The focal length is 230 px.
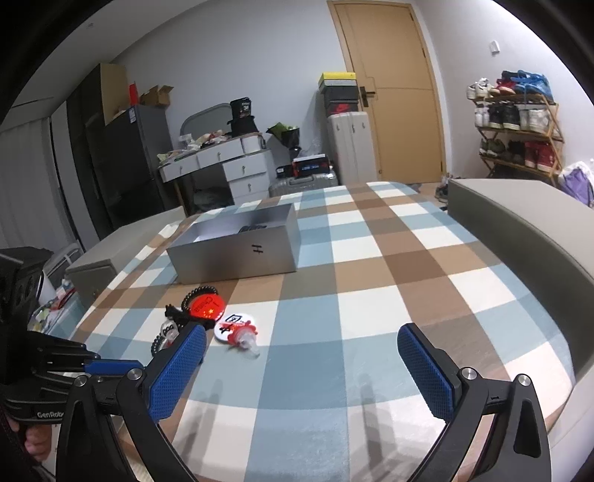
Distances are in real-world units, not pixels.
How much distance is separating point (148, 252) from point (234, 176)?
135.4 cm

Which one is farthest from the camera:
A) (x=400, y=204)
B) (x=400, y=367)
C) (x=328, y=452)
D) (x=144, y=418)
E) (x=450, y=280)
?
(x=400, y=204)

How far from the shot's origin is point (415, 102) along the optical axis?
5.470ft

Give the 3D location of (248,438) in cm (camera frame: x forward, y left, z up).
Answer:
(11.7, 3.8, -12.4)

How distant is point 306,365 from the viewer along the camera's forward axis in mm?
169

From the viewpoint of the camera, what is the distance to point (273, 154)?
77.65 inches

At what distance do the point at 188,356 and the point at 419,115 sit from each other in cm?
250.5

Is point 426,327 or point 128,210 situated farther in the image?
point 128,210

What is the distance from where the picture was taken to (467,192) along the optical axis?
32.6 cm

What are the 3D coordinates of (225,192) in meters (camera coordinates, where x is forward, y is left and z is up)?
(1.998, 0.729, 0.613)

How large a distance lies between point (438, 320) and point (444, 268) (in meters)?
0.09

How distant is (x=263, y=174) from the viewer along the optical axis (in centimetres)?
168.7

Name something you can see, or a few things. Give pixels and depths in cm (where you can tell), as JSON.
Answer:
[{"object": "shoe rack", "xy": [521, 131]}, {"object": "wooden door", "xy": [394, 89], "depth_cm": 163.2}]

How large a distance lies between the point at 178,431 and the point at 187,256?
229mm

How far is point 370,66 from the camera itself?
152.9 cm

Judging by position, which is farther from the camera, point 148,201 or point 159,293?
point 148,201

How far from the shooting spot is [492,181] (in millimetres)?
352

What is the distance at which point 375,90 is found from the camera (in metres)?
1.66
